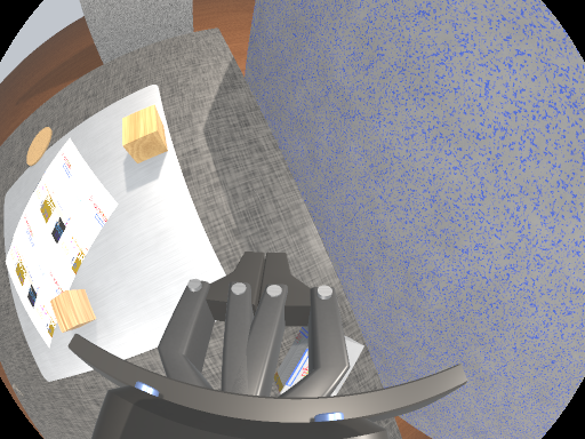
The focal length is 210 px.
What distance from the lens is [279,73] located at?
0.360 metres

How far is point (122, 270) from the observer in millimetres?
190

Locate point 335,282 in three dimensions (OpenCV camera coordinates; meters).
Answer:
(0.055, 0.082, 0.255)

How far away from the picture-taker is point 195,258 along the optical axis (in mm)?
220

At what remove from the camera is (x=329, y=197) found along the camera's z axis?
385mm

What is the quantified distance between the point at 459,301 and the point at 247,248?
0.268m

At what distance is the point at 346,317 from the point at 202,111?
361mm

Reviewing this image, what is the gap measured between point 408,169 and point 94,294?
42.1 cm

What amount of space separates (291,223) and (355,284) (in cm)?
24.0

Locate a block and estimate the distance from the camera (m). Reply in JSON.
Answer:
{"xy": [144, 134], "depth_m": 0.186}

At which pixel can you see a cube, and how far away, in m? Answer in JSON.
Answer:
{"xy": [79, 305], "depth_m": 0.140}

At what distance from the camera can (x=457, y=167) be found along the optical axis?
0.144m

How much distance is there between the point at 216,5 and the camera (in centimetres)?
123.2

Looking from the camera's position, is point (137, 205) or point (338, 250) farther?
point (338, 250)

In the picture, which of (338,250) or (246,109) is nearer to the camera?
(246,109)

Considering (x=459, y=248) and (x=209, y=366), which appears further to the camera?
(x=209, y=366)

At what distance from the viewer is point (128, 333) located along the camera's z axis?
0.173 meters

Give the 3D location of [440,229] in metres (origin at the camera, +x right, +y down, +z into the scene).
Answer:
(0.162, 0.011, 0.185)

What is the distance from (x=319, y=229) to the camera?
47.9 centimetres
